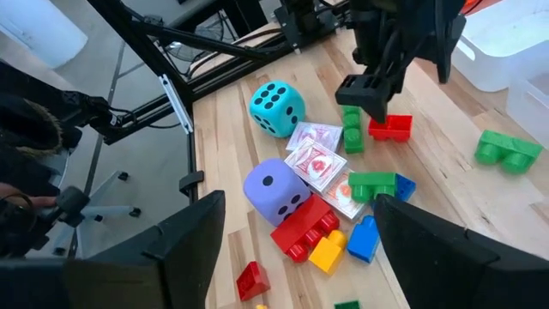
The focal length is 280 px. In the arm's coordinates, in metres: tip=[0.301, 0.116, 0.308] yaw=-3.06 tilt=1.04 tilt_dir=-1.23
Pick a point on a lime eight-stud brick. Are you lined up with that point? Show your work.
Lime eight-stud brick: pixel (502, 148)
Spot straight below the gripper: below the picture
Offset right in the picture ≈ 0.193 m
Offset up in the picture ≈ 0.178 m
Picture right, in the arm's axes = (cos(yaw), sin(yaw)) = (cos(-3.06), sin(-3.06)) = (-0.997, -0.082)
Picture up, in the arm's axes = (-sin(yaw), cos(yaw)) = (0.082, -0.997)
Move = offset right × picture right + offset up × picture up = 0.193 × (-0.997, -0.082) + 0.178 × (0.082, -0.997) = (-0.178, -0.193) m
Goal = tip + move = (0.301, 0.116) + (-0.178, -0.193) = (0.123, -0.077) m
Length of the move = √((-0.178)² + (-0.193)²) = 0.263 m
Lined up (within 0.02 m)? 0.263 ≥ 0.02, so no
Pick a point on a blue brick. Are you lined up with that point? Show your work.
Blue brick: pixel (361, 248)
Spot straight below the gripper: below the picture
Offset right in the picture ≈ -0.009 m
Offset up in the picture ≈ 0.069 m
Picture right, in the arm's axes = (cos(yaw), sin(yaw)) = (cos(-3.06), sin(-3.06)) = (-0.997, -0.082)
Picture up, in the arm's axes = (-sin(yaw), cos(yaw)) = (0.082, -0.997)
Move = offset right × picture right + offset up × picture up = -0.009 × (-0.997, -0.082) + 0.069 × (0.082, -0.997) = (0.015, -0.068) m
Goal = tip + move = (0.301, 0.116) + (0.015, -0.068) = (0.316, 0.048) m
Length of the move = √(0.015² + (-0.068)²) = 0.070 m
Lined up (within 0.02 m)? 0.070 ≥ 0.02, so no
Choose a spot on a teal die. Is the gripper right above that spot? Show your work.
Teal die: pixel (277, 104)
Spot straight below the gripper: below the picture
Offset right in the picture ≈ -0.106 m
Offset up in the picture ≈ 0.322 m
Picture right, in the arm's axes = (cos(yaw), sin(yaw)) = (cos(-3.06), sin(-3.06)) = (-0.997, -0.082)
Picture up, in the arm's axes = (-sin(yaw), cos(yaw)) = (0.082, -0.997)
Move = offset right × picture right + offset up × picture up = -0.106 × (-0.997, -0.082) + 0.322 × (0.082, -0.997) = (0.132, -0.312) m
Goal = tip + move = (0.301, 0.116) + (0.132, -0.312) = (0.433, -0.196) m
Length of the move = √(0.132² + (-0.312)²) = 0.339 m
Lined up (within 0.02 m)? 0.339 ≥ 0.02, so no
